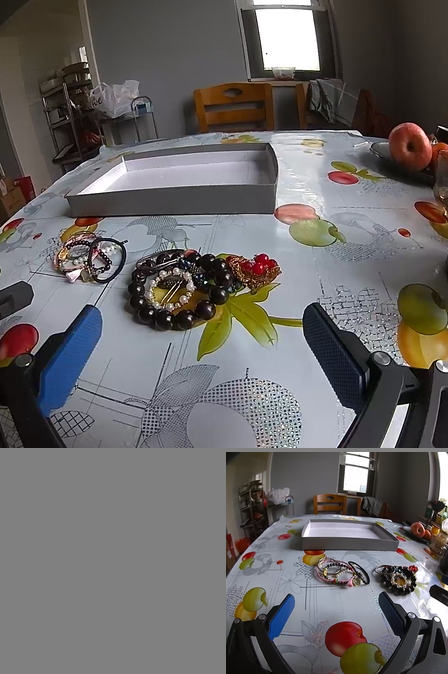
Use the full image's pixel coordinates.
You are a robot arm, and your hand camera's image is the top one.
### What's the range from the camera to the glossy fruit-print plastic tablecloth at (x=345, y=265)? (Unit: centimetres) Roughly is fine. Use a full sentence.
The glossy fruit-print plastic tablecloth at (x=345, y=265) has a depth from the camera of 20 centimetres.

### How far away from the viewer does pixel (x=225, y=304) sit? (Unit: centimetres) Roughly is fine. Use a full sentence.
Seen from the camera, pixel (x=225, y=304) lies at a depth of 18 centimetres.

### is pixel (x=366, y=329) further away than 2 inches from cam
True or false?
true

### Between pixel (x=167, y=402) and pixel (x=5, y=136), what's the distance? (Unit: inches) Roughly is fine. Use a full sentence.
Going straight from pixel (x=167, y=402) to pixel (x=5, y=136) covers 102 inches.

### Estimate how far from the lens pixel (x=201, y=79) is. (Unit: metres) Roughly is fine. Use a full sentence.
Looking through the camera, pixel (x=201, y=79) is about 1.23 metres away.

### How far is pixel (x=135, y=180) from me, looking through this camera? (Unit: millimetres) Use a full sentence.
In camera coordinates, pixel (x=135, y=180) has a depth of 428 millimetres.

